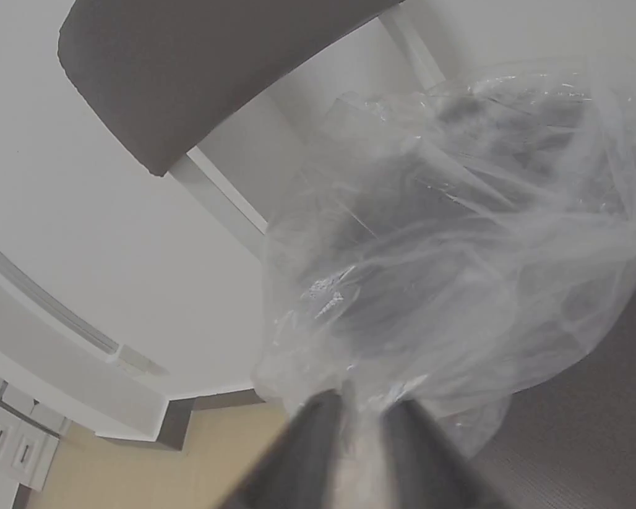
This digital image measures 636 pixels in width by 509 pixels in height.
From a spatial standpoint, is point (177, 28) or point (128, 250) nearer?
point (177, 28)

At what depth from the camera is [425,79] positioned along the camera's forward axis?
0.393 m

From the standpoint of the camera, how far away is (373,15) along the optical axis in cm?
32.1

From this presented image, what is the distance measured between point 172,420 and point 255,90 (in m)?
1.043

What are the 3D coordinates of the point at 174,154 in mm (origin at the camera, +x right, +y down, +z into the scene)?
(-132, -88, 272)

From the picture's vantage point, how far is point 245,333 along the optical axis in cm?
61.4

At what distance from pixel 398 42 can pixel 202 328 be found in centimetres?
61.0

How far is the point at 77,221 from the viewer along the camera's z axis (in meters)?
0.461

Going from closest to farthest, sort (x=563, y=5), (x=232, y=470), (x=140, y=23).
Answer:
(x=140, y=23) < (x=563, y=5) < (x=232, y=470)

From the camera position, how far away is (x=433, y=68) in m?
0.383

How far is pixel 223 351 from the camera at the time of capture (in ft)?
2.232

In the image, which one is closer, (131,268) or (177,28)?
(177,28)

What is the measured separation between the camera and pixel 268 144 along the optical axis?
1.565 ft

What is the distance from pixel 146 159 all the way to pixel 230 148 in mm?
134

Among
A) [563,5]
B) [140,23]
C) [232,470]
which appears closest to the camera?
[140,23]

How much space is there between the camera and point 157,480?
876 millimetres

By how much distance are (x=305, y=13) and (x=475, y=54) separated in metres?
0.368

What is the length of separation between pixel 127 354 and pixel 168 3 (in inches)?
31.08

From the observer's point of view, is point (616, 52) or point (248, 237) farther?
point (616, 52)

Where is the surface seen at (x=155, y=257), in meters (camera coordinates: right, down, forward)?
(-0.262, 0.008, 0.494)

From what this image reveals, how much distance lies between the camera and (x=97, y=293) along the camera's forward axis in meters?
0.600

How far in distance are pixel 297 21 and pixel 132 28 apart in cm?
16.1

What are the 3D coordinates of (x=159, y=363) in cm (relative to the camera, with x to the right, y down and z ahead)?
(-41.2, 28.5, 78.2)
